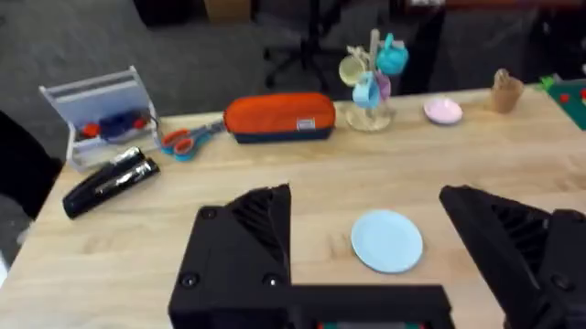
Need depth of the pale sky-blue plate from the camera. In cm, please. Tell me briefly. Answer: 55.5 cm or so.
The pale sky-blue plate — how wide is it in reality? In cm, please. Tell me briefly. Answer: Maybe 11.4 cm.
